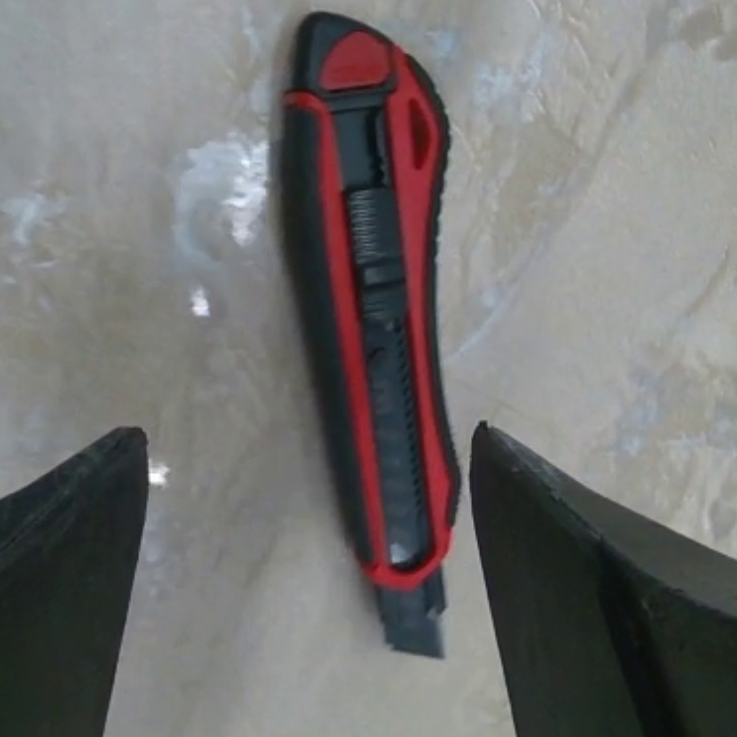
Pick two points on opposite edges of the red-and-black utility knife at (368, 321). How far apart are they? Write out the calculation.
Physical size: about 14.6 cm
Edge pixels: (360, 25), (377, 597)
Apparent size = sqrt((377 - 360)^2 + (597 - 25)^2) = 572 px
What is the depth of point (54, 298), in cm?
18.5
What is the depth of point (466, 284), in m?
0.21
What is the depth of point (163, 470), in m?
0.20
